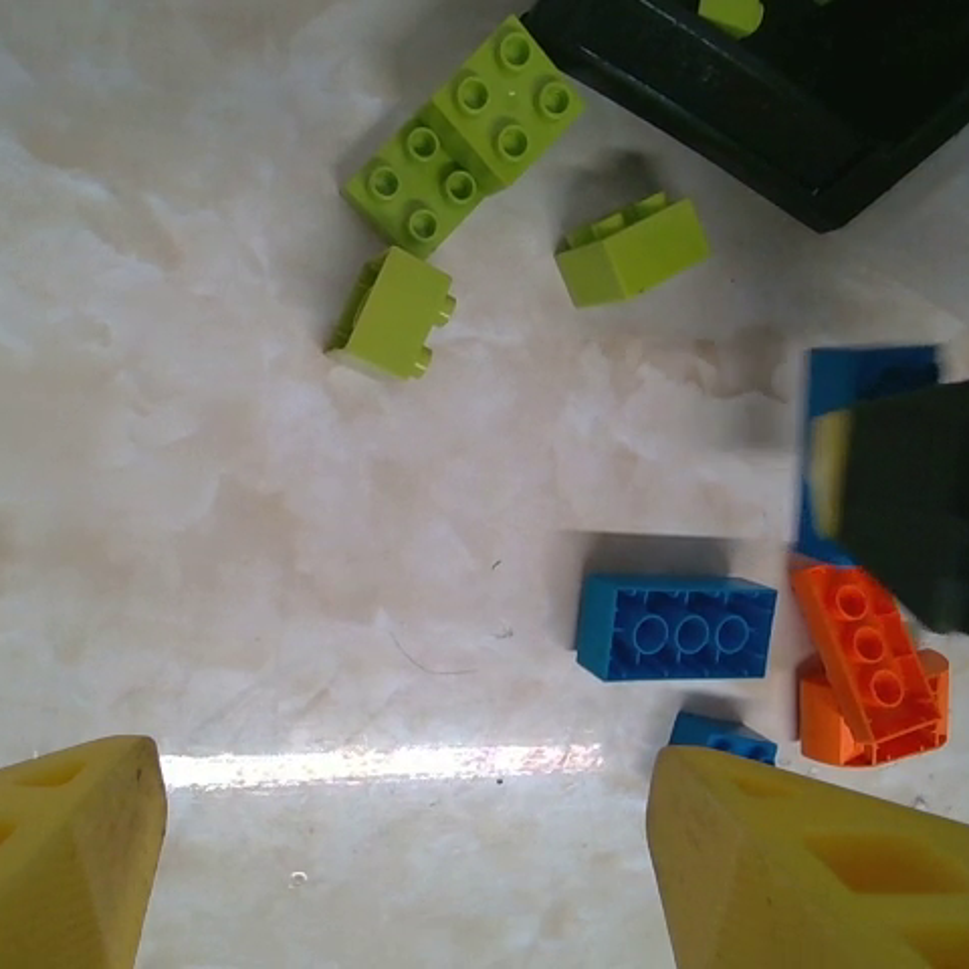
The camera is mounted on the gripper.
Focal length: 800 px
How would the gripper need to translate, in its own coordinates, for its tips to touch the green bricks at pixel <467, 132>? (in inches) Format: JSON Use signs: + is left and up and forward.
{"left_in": -0.6, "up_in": 2.6, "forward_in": 6.5}
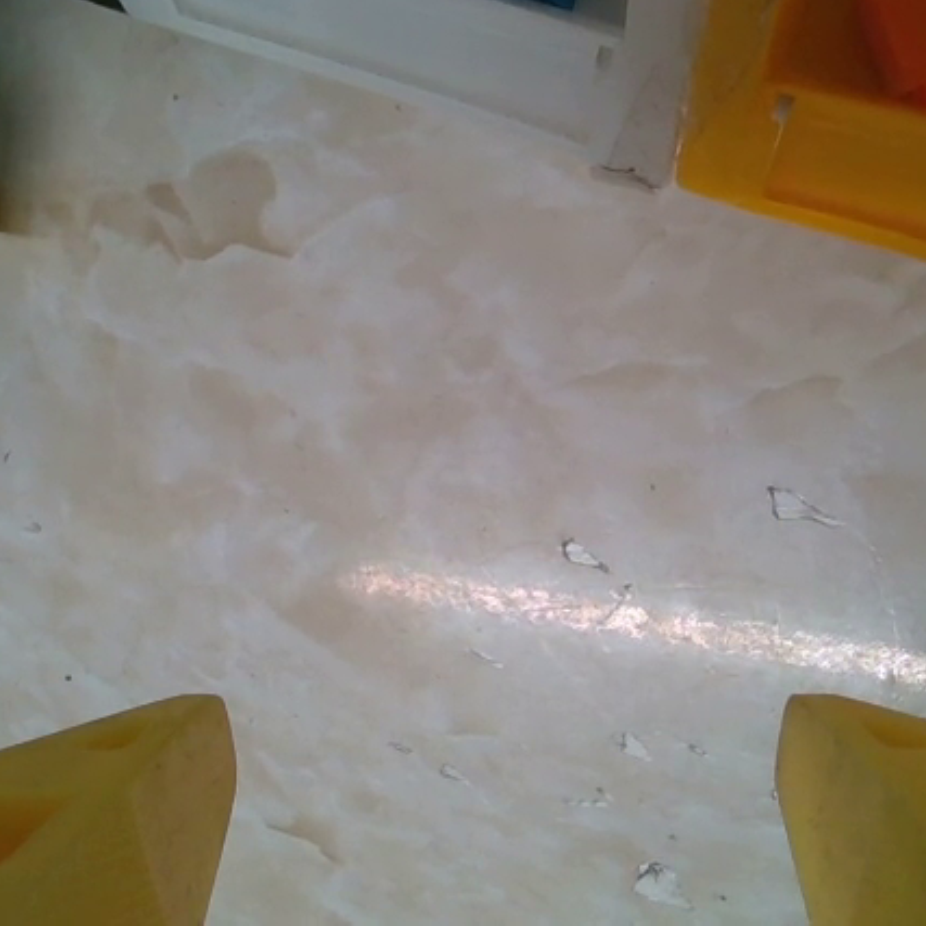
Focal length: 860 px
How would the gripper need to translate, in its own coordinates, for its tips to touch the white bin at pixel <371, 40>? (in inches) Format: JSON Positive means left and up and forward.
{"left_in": 1.0, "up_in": 2.6, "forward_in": 4.1}
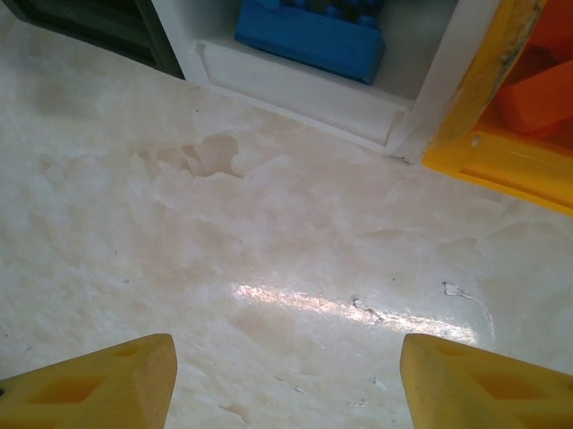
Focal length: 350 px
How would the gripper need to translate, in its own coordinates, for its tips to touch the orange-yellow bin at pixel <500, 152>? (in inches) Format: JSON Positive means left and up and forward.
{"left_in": -3.2, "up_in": 1.5, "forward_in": 2.4}
